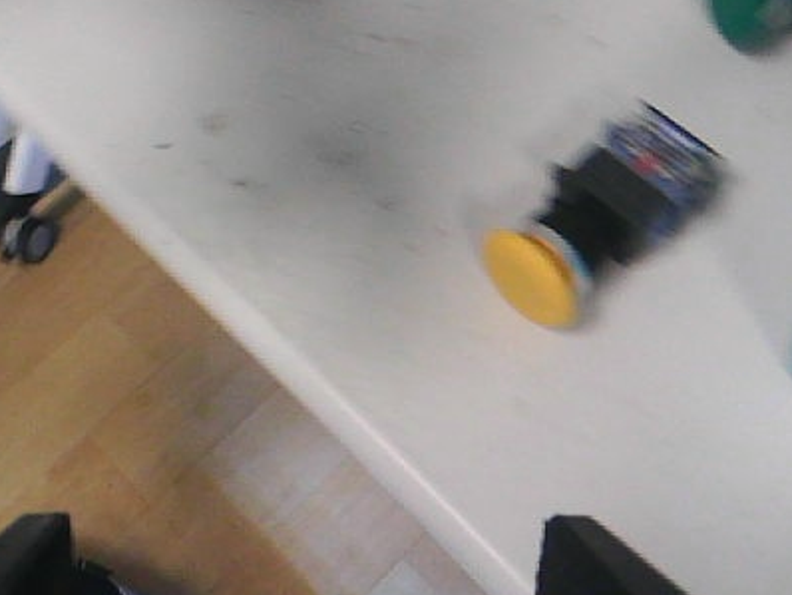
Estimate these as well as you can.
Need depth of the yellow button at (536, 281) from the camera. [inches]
around 12.8 inches
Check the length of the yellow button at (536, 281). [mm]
around 41 millimeters
